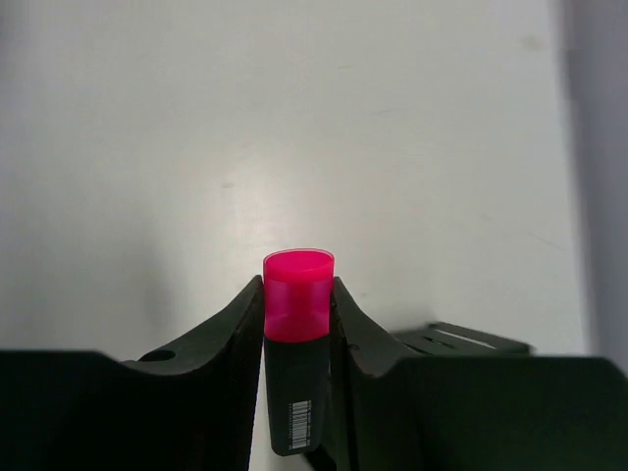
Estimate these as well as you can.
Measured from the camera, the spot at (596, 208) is 56.4 cm away.
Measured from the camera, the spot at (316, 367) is 15.4 cm away.
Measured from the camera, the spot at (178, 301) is 36.1 cm away.
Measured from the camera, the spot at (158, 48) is 36.1 cm away.
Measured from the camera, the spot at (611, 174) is 54.4 cm away.
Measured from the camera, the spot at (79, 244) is 33.4 cm away.
